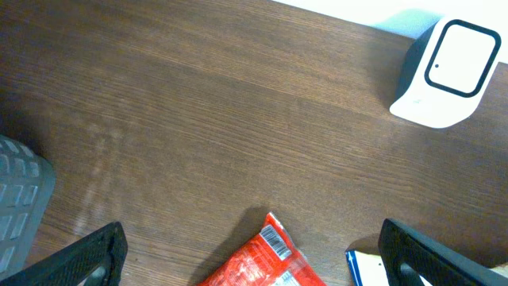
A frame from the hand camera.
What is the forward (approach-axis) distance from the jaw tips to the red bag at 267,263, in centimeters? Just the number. 13.6
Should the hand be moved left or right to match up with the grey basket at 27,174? left
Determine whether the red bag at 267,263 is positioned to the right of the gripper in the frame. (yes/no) Yes.
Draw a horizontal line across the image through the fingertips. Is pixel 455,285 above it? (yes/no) No.
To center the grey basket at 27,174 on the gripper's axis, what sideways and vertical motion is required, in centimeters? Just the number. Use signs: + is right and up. (-25.5, -8.4)
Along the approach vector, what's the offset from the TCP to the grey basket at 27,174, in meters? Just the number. 0.169
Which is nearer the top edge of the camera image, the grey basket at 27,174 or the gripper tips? The grey basket at 27,174.
